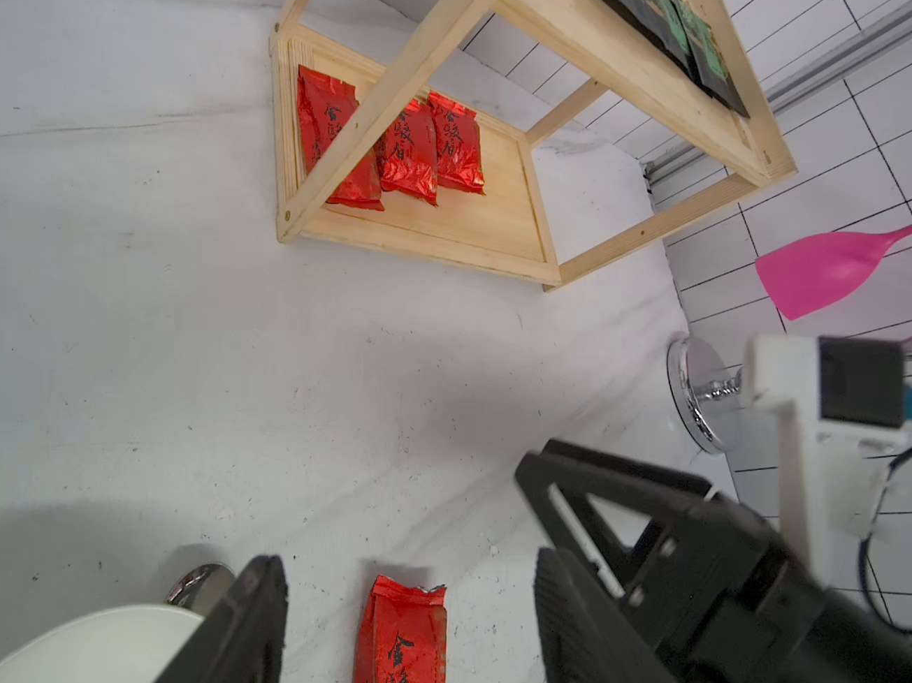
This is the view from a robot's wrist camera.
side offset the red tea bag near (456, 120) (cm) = 5.5 to the right
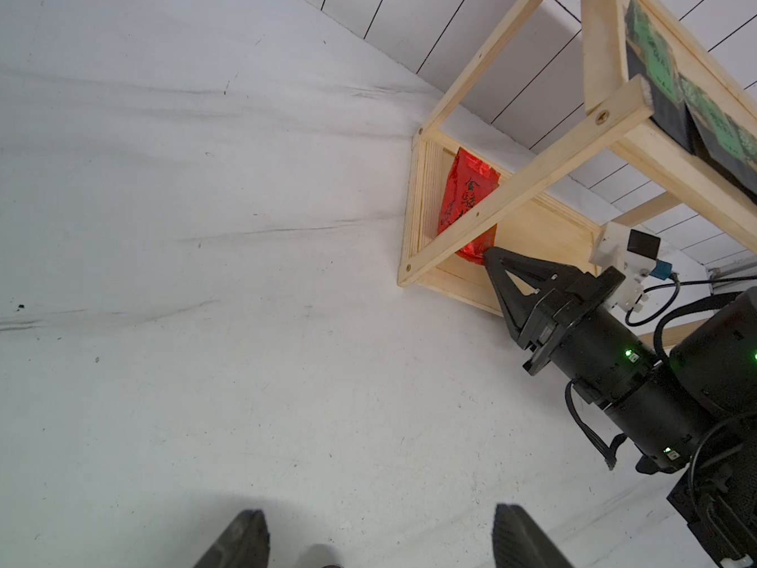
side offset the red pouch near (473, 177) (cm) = 11.1 to the right
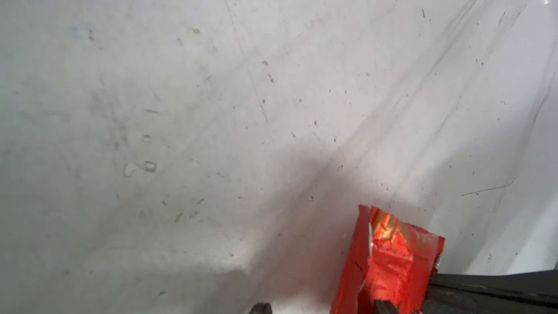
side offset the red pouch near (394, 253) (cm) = 3.2 to the right
